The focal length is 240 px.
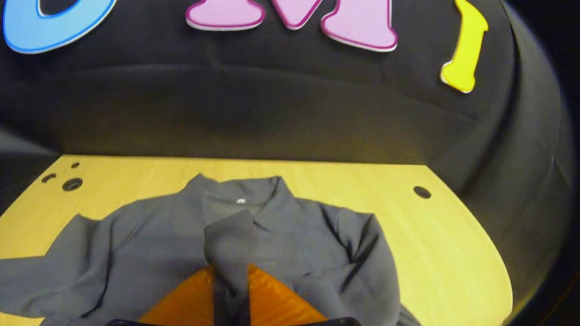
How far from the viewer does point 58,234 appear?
220 mm

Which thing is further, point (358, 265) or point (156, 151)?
point (156, 151)

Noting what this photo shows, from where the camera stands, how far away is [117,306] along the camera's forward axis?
0.167 m

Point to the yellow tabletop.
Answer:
[455,262]

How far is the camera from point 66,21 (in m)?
0.157

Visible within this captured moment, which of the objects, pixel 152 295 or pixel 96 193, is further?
pixel 96 193

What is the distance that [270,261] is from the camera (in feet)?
0.982

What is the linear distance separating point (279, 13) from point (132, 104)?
31.4 cm

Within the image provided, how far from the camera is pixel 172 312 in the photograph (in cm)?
7.0

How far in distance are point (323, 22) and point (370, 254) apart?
0.389 m

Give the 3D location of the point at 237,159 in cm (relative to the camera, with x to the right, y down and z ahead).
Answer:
(-11.9, -0.8, 51.8)

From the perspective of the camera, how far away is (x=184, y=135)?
1.415ft

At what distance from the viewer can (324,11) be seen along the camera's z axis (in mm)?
290

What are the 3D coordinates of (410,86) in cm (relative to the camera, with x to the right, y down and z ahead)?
(28.1, -18.4, 43.8)

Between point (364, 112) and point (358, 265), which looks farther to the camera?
point (364, 112)

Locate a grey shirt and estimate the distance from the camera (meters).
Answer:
(166, 249), 0.273 meters

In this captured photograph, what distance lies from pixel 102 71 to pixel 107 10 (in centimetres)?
12.8

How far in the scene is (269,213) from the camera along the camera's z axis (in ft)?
1.248

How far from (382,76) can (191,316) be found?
1.597 feet
